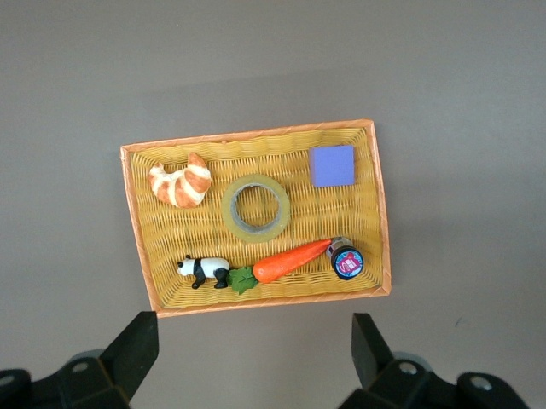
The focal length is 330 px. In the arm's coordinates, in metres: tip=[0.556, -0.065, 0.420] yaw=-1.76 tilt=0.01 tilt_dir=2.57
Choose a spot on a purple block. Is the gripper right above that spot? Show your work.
Purple block: at (330, 162)
Where the gripper would land: (270, 224)
Error right in the picture ≈ 0.094 m
Error up in the picture ≈ 0.098 m
Picture right, in the arm's axes = (cos(yaw), sin(yaw)) = (cos(-1.76), sin(-1.76)) = (-0.188, -0.982)
Picture up, in the arm's axes = (-sin(yaw), cos(yaw)) = (0.982, -0.188)
Move = error right · picture right + error up · picture up = 0.094 · (-0.188, -0.982) + 0.098 · (0.982, -0.188) = (0.079, -0.111) m
Target = tip + move = (0.556, -0.065) + (0.079, -0.111) = (0.635, -0.176) m
Distance to move = √(0.079² + (-0.111)²) = 0.136 m
Lined up (within 0.02 m)? 0.136 ≥ 0.02, so no
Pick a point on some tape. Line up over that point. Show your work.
Tape: at (249, 233)
Where the gripper would land: (270, 224)
Error right in the picture ≈ -0.033 m
Error up in the picture ≈ -0.012 m
Picture right, in the arm's axes = (cos(yaw), sin(yaw)) = (cos(-1.76), sin(-1.76)) = (-0.188, -0.982)
Picture up, in the arm's axes = (-sin(yaw), cos(yaw)) = (0.982, -0.188)
Move = error right · picture right + error up · picture up = -0.033 · (-0.188, -0.982) + (-0.012) · (0.982, -0.188) = (-0.006, 0.035) m
Target = tip + move = (0.556, -0.065) + (-0.006, 0.035) = (0.550, -0.030) m
Distance to move = √((-0.006)² + 0.035²) = 0.036 m
Already lined up (within 0.02 m)? 0.036 ≥ 0.02, so no
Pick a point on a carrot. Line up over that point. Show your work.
Carrot: at (279, 264)
Where the gripper would land: (270, 224)
Error right in the picture ≈ 0.014 m
Error up in the picture ≈ -0.070 m
Picture right, in the arm's axes = (cos(yaw), sin(yaw)) = (cos(-1.76), sin(-1.76)) = (-0.188, -0.982)
Picture up, in the arm's axes = (-sin(yaw), cos(yaw)) = (0.982, -0.188)
Move = error right · picture right + error up · picture up = 0.014 · (-0.188, -0.982) + (-0.070) · (0.982, -0.188) = (-0.071, -0.001) m
Target = tip + move = (0.556, -0.065) + (-0.071, -0.001) = (0.485, -0.066) m
Distance to move = √((-0.071)² + (-0.001)²) = 0.071 m
Already lined up (within 0.02 m)? 0.071 ≥ 0.02, so no
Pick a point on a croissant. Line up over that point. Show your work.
Croissant: at (182, 189)
Where the gripper would land: (270, 224)
Error right in the picture ≈ -0.137 m
Error up in the picture ≈ 0.061 m
Picture right, in the arm's axes = (cos(yaw), sin(yaw)) = (cos(-1.76), sin(-1.76)) = (-0.188, -0.982)
Picture up, in the arm's axes = (-sin(yaw), cos(yaw)) = (0.982, -0.188)
Move = error right · picture right + error up · picture up = -0.137 · (-0.188, -0.982) + 0.061 · (0.982, -0.188) = (0.086, 0.123) m
Target = tip + move = (0.556, -0.065) + (0.086, 0.123) = (0.642, 0.058) m
Distance to move = √(0.086² + 0.123²) = 0.150 m
Already lined up (within 0.02 m)? 0.150 ≥ 0.02, so no
